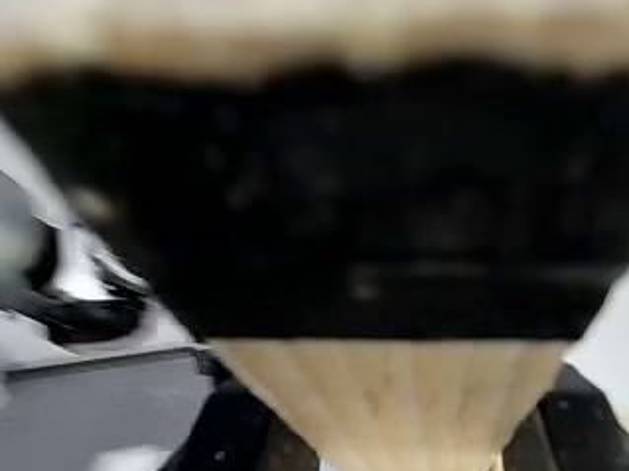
The photo places the black-tipped wooden leg at x=381, y=196 at a depth of 3.7 cm.
The photo places the spot at x=549, y=412 at a depth of 6.3 cm.
The photo places the spot at x=328, y=326 at a depth of 4.8 cm.
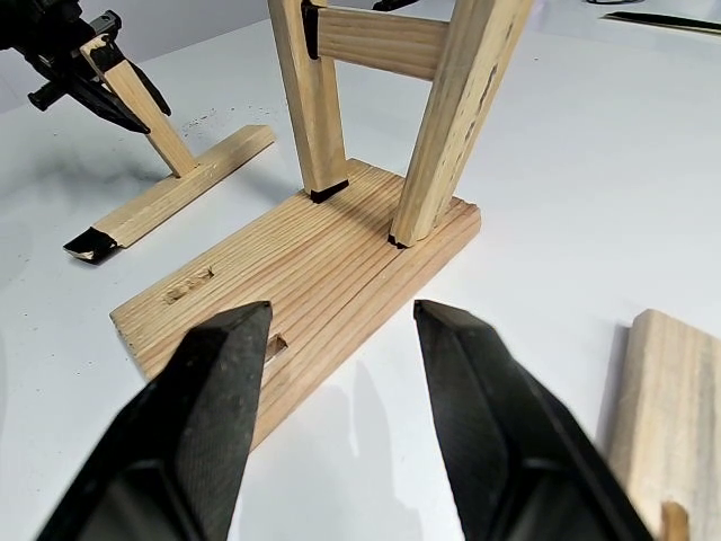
The photo places the crossbar at x=147, y=114 at a depth of 30.6 cm.
The photo places the spot at x=446, y=73 at a depth of 15.4 cm.
The photo places the spot at x=34, y=179 at a depth of 41.3 cm.
